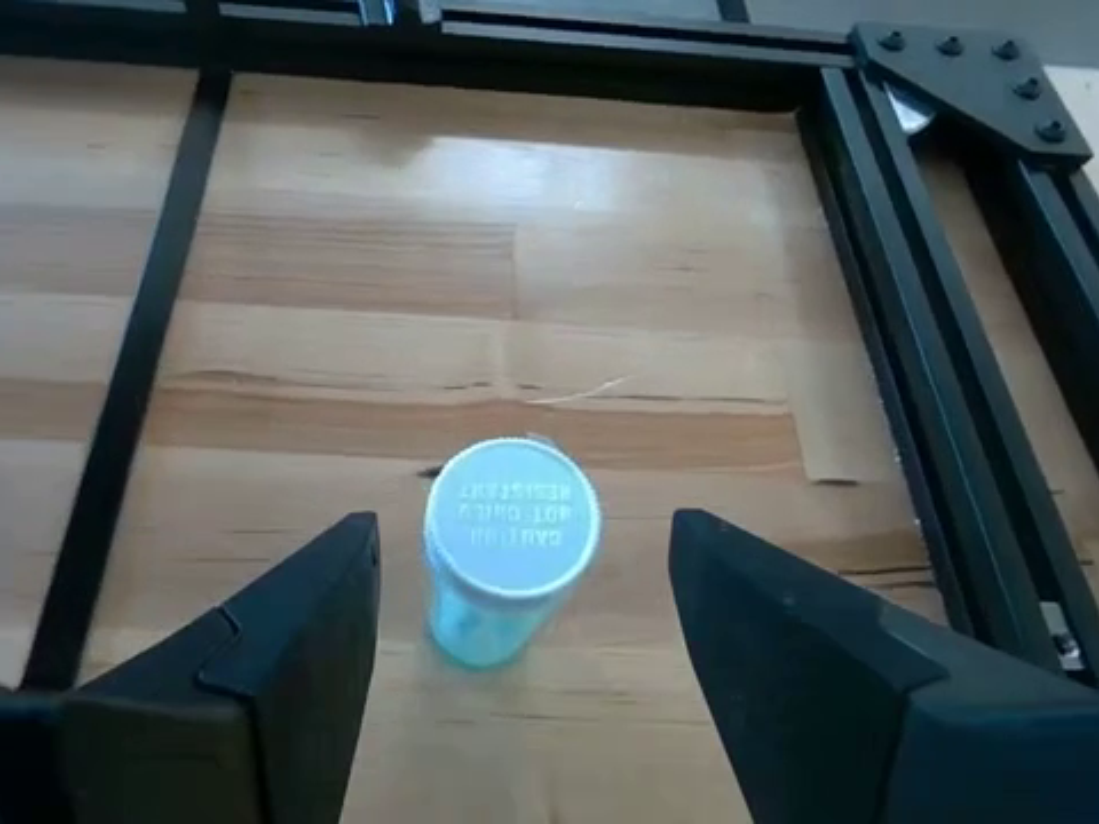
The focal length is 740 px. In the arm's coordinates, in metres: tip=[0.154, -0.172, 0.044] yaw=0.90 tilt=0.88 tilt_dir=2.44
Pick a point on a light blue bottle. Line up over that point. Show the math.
Light blue bottle: pixel (507, 552)
Where the gripper would land: (539, 542)
Gap right in the picture ~ -0.004 m
Gap up in the picture ~ -0.001 m
Picture right, in the arm's axes = (cos(yaw), sin(yaw)) = (cos(0.90), sin(0.90)) = (0.622, 0.783)
Picture up, in the arm's axes = (-sin(yaw), cos(yaw)) = (-0.783, 0.622)
Move = gap right * picture right + gap up * picture up = -0.004 * (0.622, 0.783) + (-0.001) * (-0.783, 0.622) = (-0.002, -0.004) m
Goal = tip + move = (0.154, -0.172) + (-0.002, -0.004) = (0.152, -0.176) m
Length of the move = sqrt((-0.002)**2 + (-0.004)**2) = 0.004 m
Lined up already (within 0.02 m)? 0.004 < 0.02, so yes
